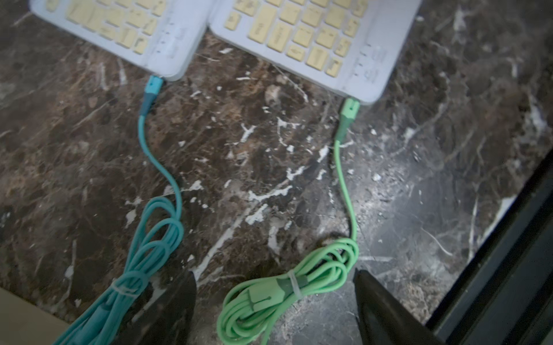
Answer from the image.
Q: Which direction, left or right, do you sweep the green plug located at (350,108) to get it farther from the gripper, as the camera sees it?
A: right
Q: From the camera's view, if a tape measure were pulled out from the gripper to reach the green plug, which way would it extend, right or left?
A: right
